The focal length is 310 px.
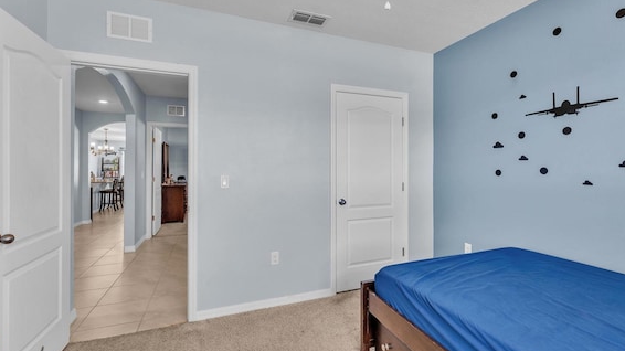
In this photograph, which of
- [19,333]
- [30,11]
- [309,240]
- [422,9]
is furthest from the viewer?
[309,240]

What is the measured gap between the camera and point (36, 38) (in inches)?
74.4

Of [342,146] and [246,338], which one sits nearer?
[246,338]

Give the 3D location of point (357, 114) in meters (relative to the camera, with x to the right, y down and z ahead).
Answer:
(0.47, -0.64, 3.17)

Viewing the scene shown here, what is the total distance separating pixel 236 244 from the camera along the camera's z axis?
2782 mm

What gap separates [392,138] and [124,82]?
11.6ft

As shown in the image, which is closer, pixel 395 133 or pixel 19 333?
pixel 19 333

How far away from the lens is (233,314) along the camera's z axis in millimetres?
2737

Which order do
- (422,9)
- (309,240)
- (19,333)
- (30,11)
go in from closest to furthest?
(19,333) → (30,11) → (422,9) → (309,240)

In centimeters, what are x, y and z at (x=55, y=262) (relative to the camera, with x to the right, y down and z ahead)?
(-168, 57, 212)

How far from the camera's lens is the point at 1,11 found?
1.59m

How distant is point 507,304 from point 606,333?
1.15ft

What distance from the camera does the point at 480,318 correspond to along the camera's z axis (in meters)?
1.31

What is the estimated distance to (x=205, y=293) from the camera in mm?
2685

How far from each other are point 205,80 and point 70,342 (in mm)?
2212

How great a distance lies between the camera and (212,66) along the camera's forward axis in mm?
2683

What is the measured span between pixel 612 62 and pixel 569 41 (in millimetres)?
351

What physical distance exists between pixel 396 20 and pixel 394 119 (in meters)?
1.01

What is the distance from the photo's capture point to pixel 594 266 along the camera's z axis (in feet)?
6.61

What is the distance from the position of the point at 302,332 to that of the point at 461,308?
4.53 ft

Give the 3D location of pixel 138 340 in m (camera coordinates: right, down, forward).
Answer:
(-1.27, 1.21, 2.36)

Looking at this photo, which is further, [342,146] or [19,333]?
[342,146]

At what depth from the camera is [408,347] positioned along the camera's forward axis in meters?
1.64
